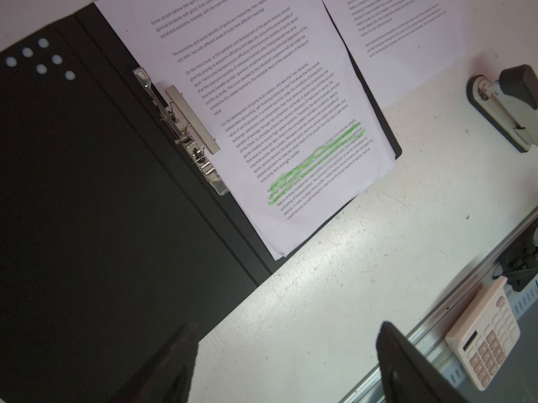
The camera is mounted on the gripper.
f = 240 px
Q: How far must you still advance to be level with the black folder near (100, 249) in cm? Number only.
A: 12.8
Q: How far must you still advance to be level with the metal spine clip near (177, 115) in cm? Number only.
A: 18.9
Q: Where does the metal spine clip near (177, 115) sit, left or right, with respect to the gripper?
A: left
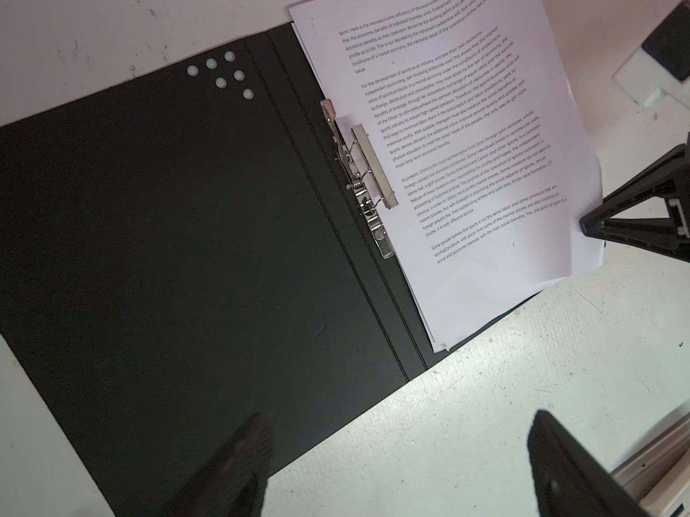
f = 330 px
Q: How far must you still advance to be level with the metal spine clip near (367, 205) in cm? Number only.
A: 21.5
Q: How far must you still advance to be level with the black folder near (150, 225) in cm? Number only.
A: 17.2
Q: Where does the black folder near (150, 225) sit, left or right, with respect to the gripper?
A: left
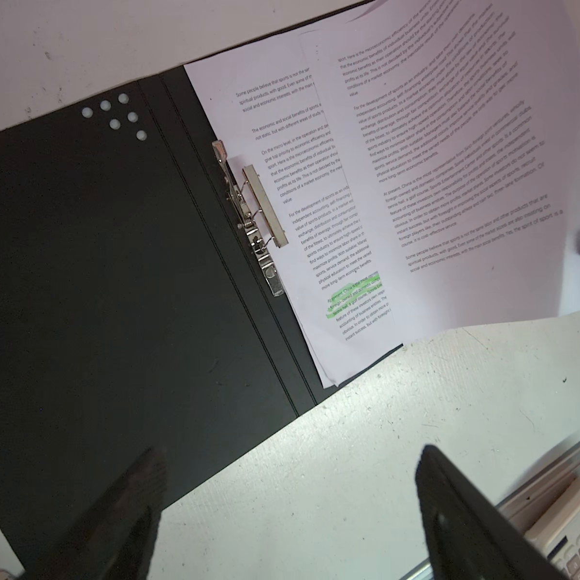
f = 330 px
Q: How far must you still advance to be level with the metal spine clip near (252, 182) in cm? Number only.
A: 21.5
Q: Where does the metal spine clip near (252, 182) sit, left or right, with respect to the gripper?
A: left
